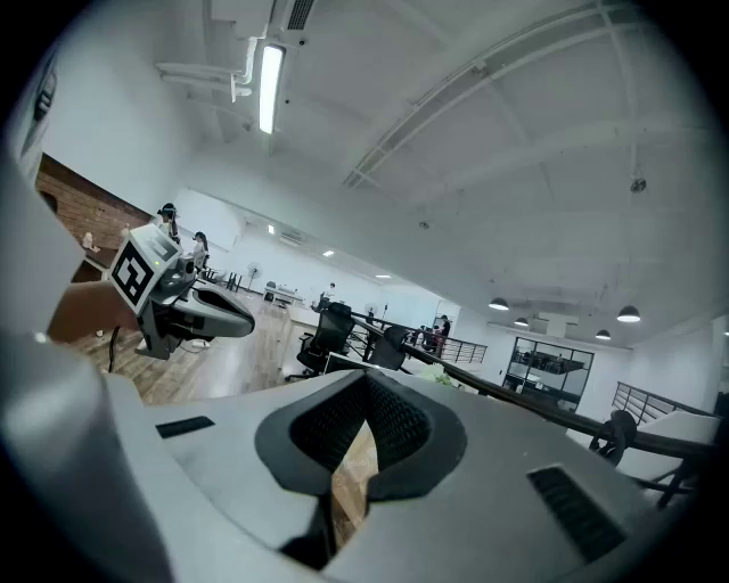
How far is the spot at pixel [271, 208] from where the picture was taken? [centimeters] 281.2 centimeters
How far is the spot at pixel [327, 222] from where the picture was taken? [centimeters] 325.9 centimeters
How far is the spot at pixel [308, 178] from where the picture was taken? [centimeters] 296.9 centimeters
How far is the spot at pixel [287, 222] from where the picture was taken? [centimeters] 296.3 centimeters
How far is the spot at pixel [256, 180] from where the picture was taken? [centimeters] 262.4 centimeters
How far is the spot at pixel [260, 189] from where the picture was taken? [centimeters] 267.9 centimeters
